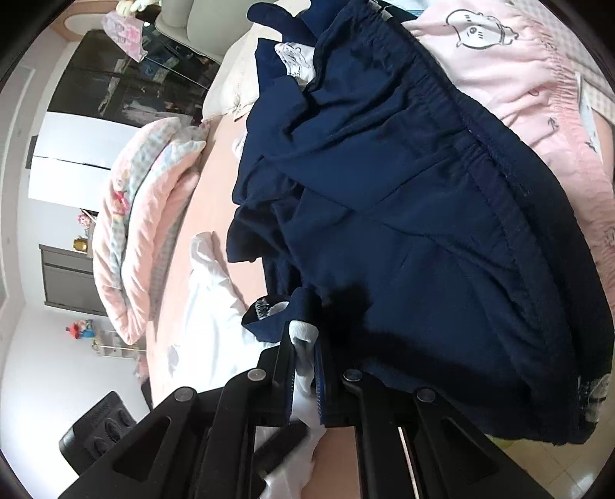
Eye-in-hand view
Prompt: How far into the scene is point <177, 227>, counting from the camera, in cm?
Response: 77.9

Prompt: Estimate, in the real 3D scene, the distance from point <178, 371> to point <199, 386>. Measure in cm.
Response: 13.8

Prompt: how far away is point <356, 184> from point <374, 430>
Measure in cm.
Response: 11.4

Prompt: Please report the distance between the lens and point <177, 235>. Measure in cm.
Response: 79.5

Prompt: depth check: point <356, 184> vs point <199, 386>, which is farther
Response: point <199, 386>

Prompt: Point <178, 371> nearer to the lens than point <159, 297>?
Response: yep

Prompt: Estimate the distance between the camera and point <374, 430>. Measure in cm.
Response: 5.3

Prompt: Please give distance of point <177, 235> from point <177, 227>. Measure in cm.
Response: 3.6

